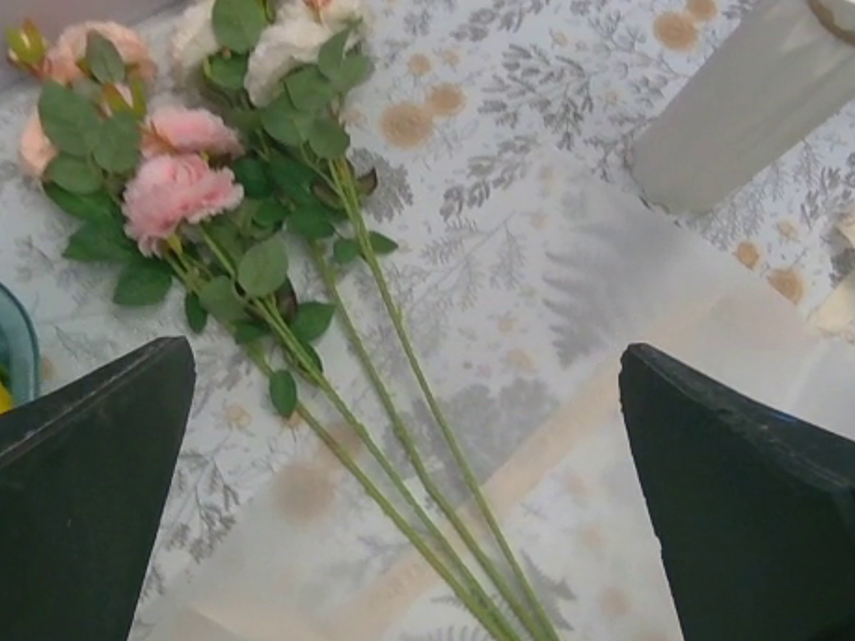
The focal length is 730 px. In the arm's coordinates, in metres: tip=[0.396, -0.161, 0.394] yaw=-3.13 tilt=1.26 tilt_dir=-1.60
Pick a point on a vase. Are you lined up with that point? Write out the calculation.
Vase: at (820, 38)
Going straight down, the gripper lands at: (341, 494)
Offset right in the image ≈ 0.241 m
Offset up in the image ≈ 0.223 m
Image right, in the arm's axes = (cos(yaw), sin(yaw)) = (cos(-3.13), sin(-3.13)) = (-1.000, -0.012)
Image up, in the arm's axes = (-sin(yaw), cos(yaw)) = (0.012, -1.000)
Move = offset right · image right + offset up · image up = 0.241 · (-1.000, -0.012) + 0.223 · (0.012, -1.000) = (-0.238, -0.226) m
New position = tip + move = (0.396, -0.161) + (-0.238, -0.226) = (0.158, -0.387) m
Distance to move = √((-0.238)² + (-0.226)²) = 0.328 m
Lined up (within 0.02 m)? 0.328 ≥ 0.02, so no
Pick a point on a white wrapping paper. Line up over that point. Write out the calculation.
White wrapping paper: at (315, 606)
Going straight down, the gripper lands at: (341, 494)
Offset right in the image ≈ -0.014 m
Offset up in the image ≈ -0.069 m
Image right, in the arm's axes = (cos(yaw), sin(yaw)) = (cos(-3.13), sin(-3.13)) = (-1.000, -0.012)
Image up, in the arm's axes = (-sin(yaw), cos(yaw)) = (0.012, -1.000)
Move = offset right · image right + offset up · image up = -0.014 · (-1.000, -0.012) + (-0.069) · (0.012, -1.000) = (0.013, 0.069) m
New position = tip + move = (0.396, -0.161) + (0.013, 0.069) = (0.409, -0.092) m
Distance to move = √(0.013² + 0.069²) = 0.070 m
Lined up before moving (within 0.02 m)? 0.070 ≥ 0.02, so no
